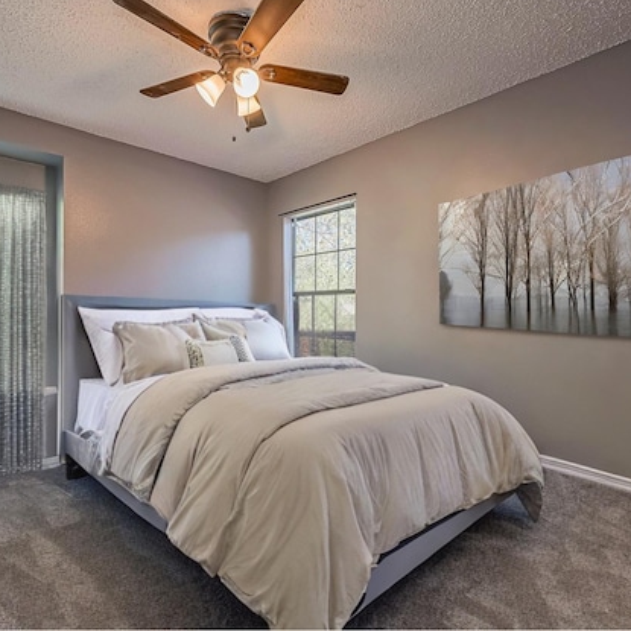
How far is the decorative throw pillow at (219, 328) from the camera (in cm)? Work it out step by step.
Edge pixels: (201, 328), (245, 328)
True size ≈ 32.7 cm
Apparent size = 245 - 201 = 44 px
Focal length ≈ 420 px
Depth = focal length · true size / apparent size = 420 · 32.7 / 44 = 312.1 cm
